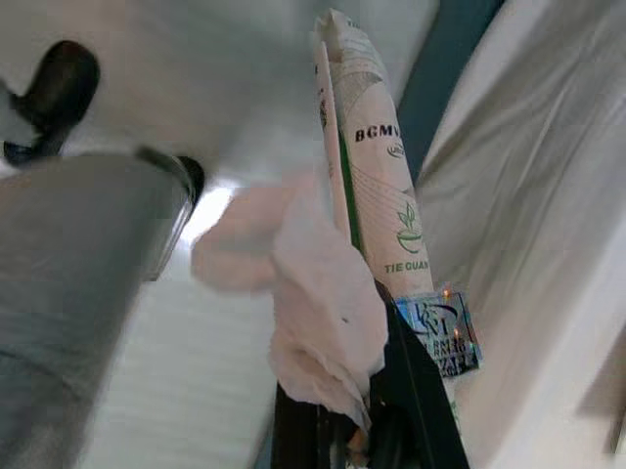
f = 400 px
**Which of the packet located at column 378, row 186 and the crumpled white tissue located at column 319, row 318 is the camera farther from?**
The packet.

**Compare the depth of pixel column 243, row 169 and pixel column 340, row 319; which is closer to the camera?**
Pixel column 340, row 319.

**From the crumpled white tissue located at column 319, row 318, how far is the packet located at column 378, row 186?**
7.2 centimetres.

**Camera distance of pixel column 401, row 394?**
6.7 centimetres.

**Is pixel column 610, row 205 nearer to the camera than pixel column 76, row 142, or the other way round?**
Pixel column 610, row 205.

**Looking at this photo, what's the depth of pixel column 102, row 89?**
58.5 centimetres.

